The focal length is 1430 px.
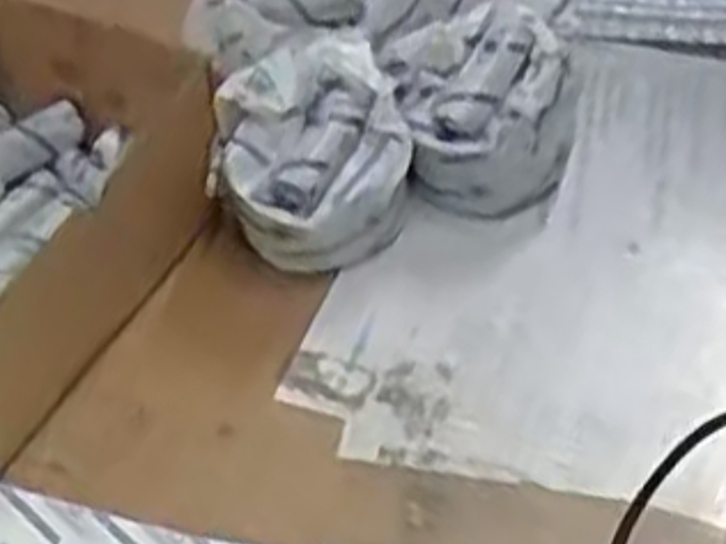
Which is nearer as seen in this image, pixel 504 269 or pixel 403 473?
pixel 403 473

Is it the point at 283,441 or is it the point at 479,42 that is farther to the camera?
the point at 479,42

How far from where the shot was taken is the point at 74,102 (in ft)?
2.39

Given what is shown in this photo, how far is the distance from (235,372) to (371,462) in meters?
0.08

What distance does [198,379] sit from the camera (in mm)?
640

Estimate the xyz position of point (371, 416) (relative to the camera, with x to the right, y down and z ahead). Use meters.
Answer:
(0.004, 0.064, 0.633)

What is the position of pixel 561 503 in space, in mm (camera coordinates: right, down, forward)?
(83, 97, 600)

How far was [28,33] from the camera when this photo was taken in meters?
0.71

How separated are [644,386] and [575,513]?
0.259 feet

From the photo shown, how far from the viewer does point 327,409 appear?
0.64 metres

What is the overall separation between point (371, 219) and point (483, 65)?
9.1 centimetres

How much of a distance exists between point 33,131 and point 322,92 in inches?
6.11

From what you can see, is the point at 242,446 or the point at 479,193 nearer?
the point at 242,446

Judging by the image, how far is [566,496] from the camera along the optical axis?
60.3 centimetres

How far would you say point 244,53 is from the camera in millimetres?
707

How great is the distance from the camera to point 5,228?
68.5 cm

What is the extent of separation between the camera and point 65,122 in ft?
2.39

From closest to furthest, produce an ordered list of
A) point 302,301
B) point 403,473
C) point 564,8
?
1. point 403,473
2. point 302,301
3. point 564,8

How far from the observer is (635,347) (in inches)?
26.10

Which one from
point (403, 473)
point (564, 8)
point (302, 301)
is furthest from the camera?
point (564, 8)

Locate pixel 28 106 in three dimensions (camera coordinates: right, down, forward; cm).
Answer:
(-17.6, -8.7, 75.0)

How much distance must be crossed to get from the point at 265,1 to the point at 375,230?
0.14m

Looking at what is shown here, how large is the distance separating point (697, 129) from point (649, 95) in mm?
34
